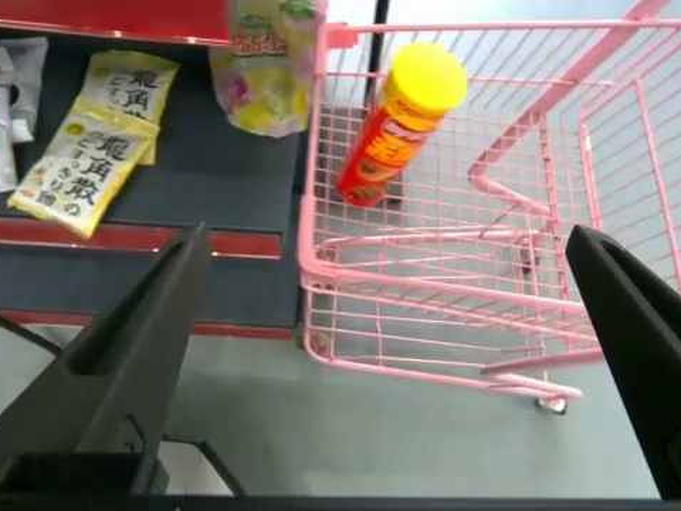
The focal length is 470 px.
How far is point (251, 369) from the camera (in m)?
1.10
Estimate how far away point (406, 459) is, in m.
1.07
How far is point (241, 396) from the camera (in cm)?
108.2
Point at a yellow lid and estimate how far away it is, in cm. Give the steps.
Pixel: (427, 70)
Edge pixels: (402, 49), (457, 104)
Apparent span = √((457 − 402)² + (104 − 49)²) = 78 px
True span ≈ 6.9 cm
Distance = focal length × true span / apparent span = 470 × 6.9 / 78 = 41.6 cm
